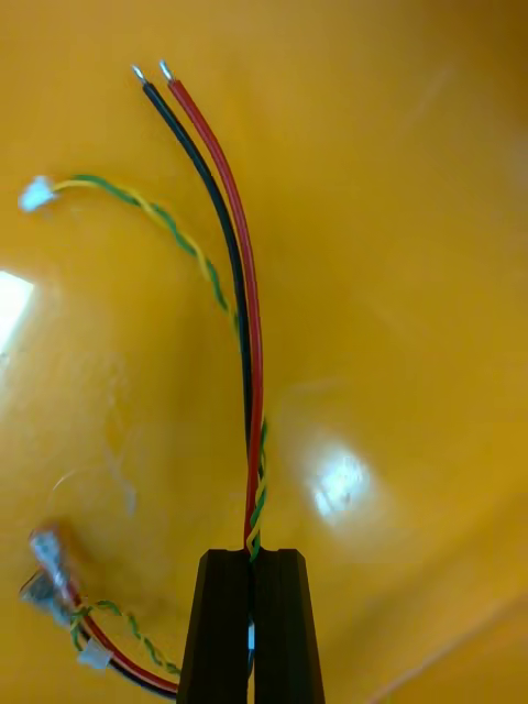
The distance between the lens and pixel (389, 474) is 11.7 cm.
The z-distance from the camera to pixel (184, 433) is 11.0 cm.
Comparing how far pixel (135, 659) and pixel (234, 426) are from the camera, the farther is pixel (135, 659).
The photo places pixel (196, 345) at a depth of 10.1 cm.
